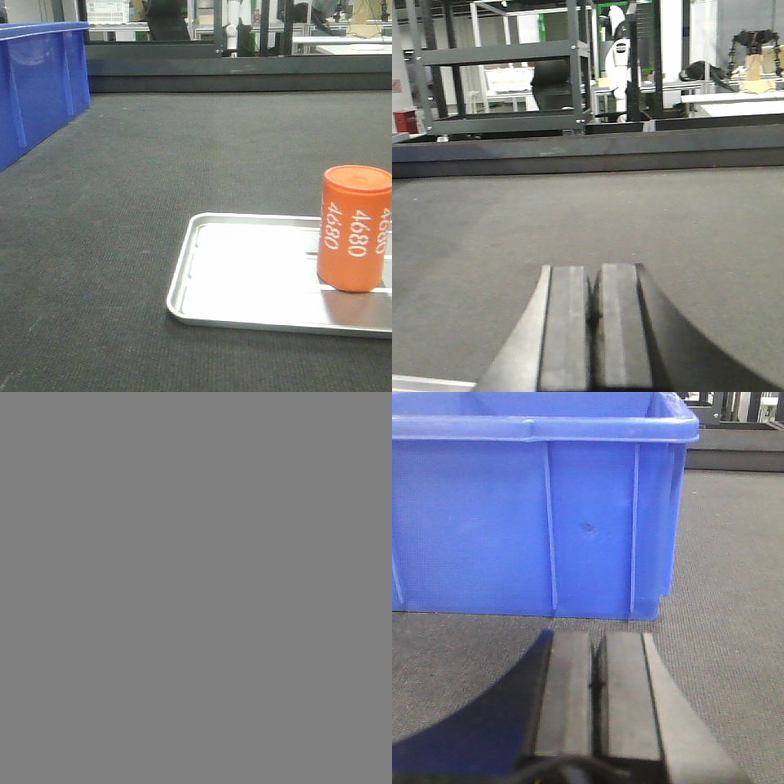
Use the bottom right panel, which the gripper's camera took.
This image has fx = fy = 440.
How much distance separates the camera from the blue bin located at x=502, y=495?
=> Roughly 34.3 centimetres.
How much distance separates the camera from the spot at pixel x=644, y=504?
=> Roughly 34.1 centimetres.
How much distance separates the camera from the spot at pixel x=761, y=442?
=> Roughly 92.5 centimetres.
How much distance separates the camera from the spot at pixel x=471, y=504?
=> Roughly 34.8 centimetres.
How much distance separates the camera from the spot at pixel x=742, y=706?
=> Roughly 30.3 centimetres.
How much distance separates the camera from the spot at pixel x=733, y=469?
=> Roughly 94.9 centimetres.
